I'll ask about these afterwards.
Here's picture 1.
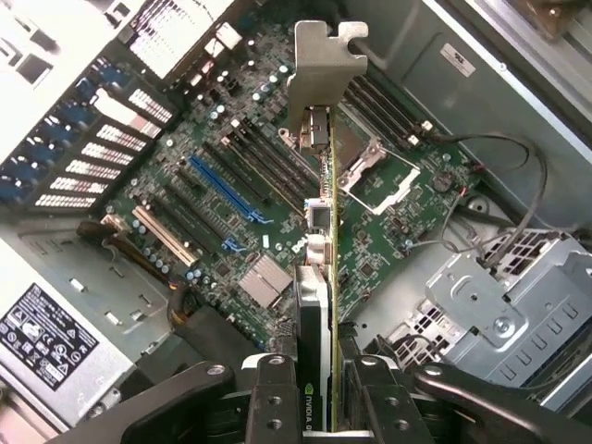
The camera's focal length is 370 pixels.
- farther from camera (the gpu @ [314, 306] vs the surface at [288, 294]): the surface at [288, 294]
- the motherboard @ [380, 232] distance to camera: 40 centimeters
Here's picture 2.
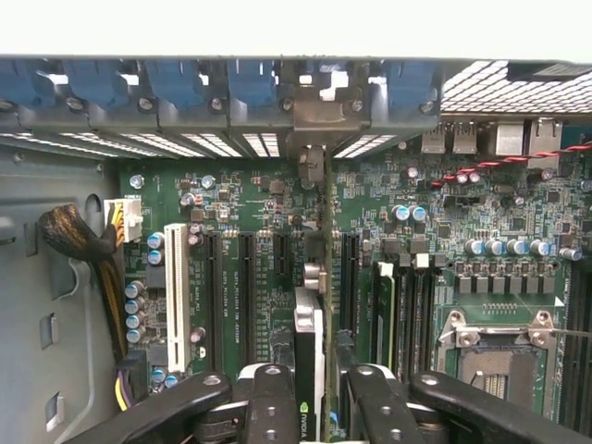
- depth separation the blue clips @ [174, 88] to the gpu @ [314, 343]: 5 centimeters
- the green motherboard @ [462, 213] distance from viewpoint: 22 centimeters
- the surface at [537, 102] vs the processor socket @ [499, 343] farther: the processor socket @ [499, 343]
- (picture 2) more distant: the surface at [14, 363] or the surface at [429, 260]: the surface at [429, 260]
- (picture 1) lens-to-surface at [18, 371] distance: 26 centimeters
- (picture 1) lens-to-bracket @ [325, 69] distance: 12 centimeters
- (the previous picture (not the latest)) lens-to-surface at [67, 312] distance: 26 centimeters
